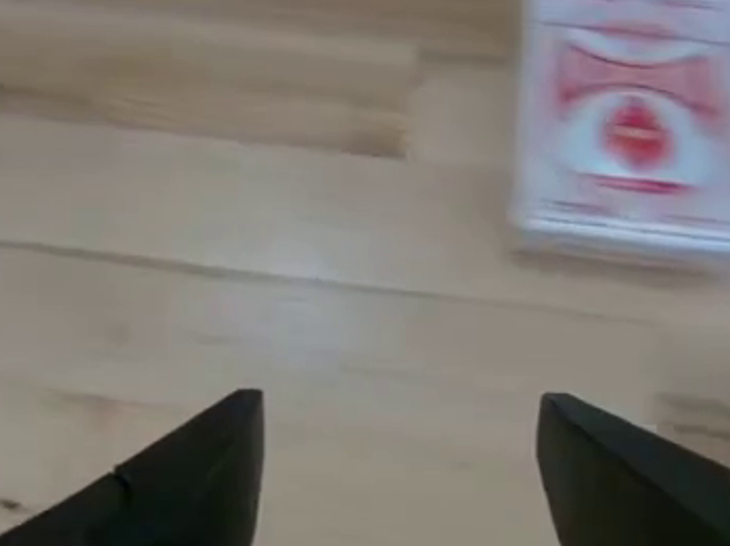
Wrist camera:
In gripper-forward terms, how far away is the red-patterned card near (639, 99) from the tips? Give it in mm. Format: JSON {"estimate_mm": 117}
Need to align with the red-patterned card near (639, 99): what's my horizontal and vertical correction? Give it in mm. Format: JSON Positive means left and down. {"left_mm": -78, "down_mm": -42}
